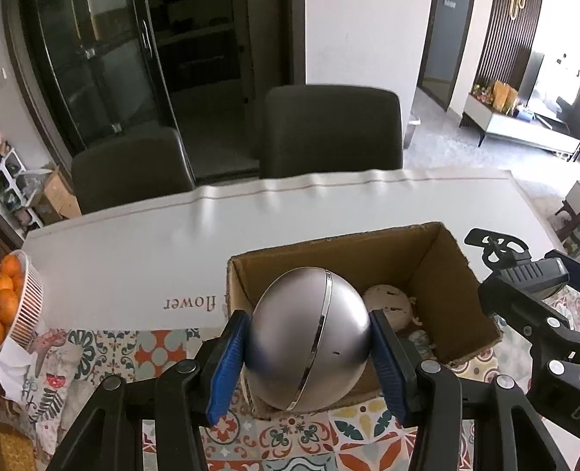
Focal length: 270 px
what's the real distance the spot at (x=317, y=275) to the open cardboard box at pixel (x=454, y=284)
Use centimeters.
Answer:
23.1 centimeters.
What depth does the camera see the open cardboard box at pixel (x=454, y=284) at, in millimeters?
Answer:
255 millimeters.
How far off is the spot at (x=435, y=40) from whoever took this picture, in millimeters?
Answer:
2345 millimeters.
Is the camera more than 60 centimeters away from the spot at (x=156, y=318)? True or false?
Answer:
False.
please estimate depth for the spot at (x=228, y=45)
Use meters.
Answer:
2.420 meters.
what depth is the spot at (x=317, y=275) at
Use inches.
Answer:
4.2 inches.
